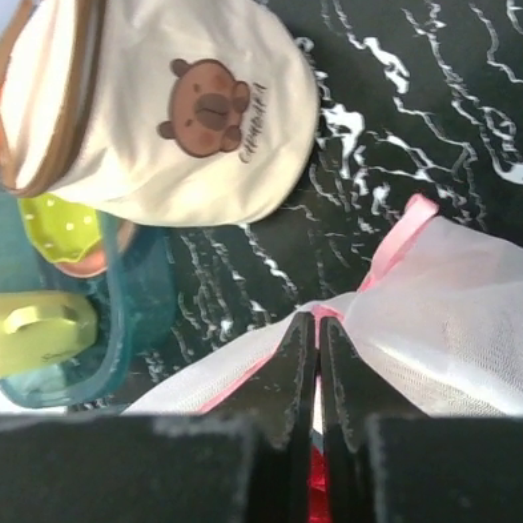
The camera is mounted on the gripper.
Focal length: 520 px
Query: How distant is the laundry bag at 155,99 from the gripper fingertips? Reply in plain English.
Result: Distance from the fingertips to the laundry bag at 155,99: 22.8 cm.
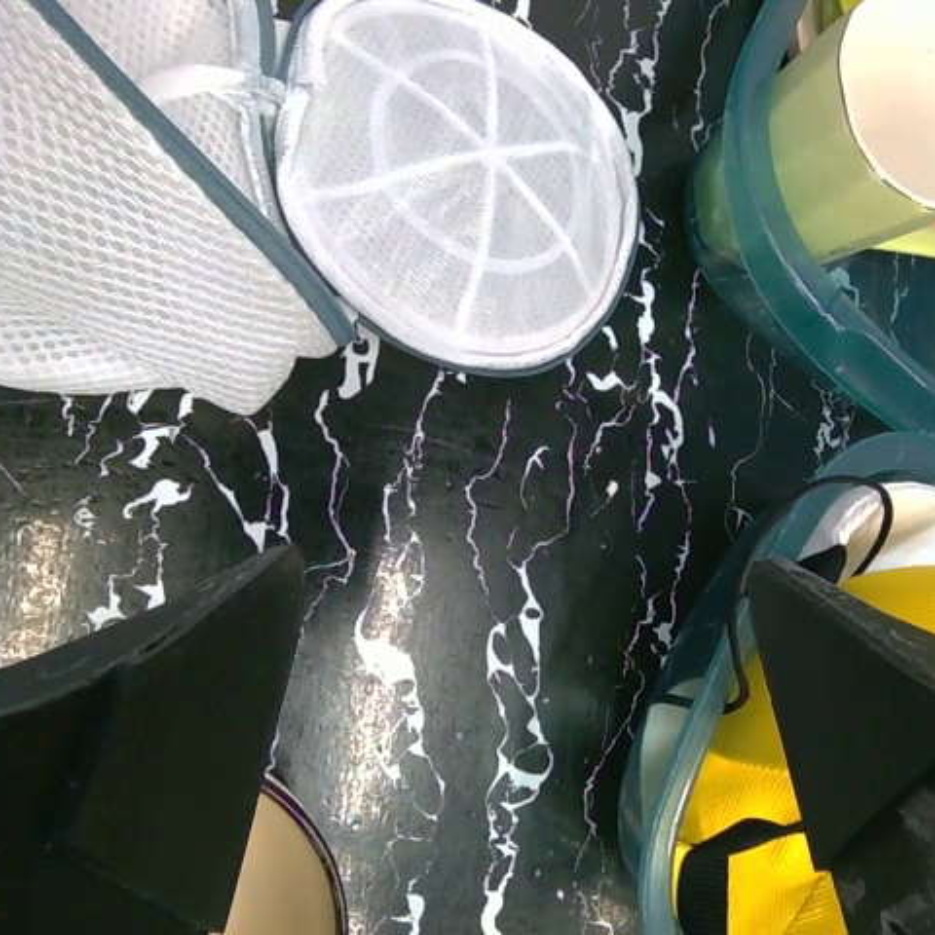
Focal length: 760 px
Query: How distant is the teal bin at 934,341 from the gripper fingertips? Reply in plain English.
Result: Distance from the fingertips to the teal bin at 934,341: 36.8 cm.
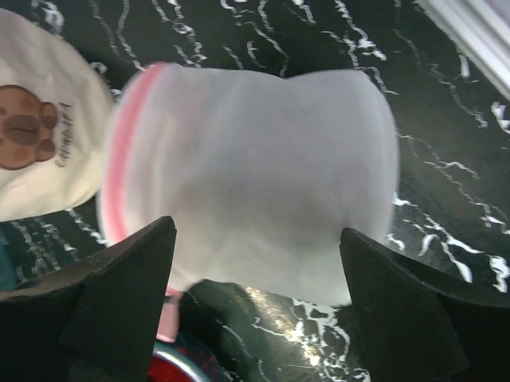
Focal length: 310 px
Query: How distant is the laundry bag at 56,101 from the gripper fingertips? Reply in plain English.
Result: Distance from the fingertips to the laundry bag at 56,101: 21.9 cm.
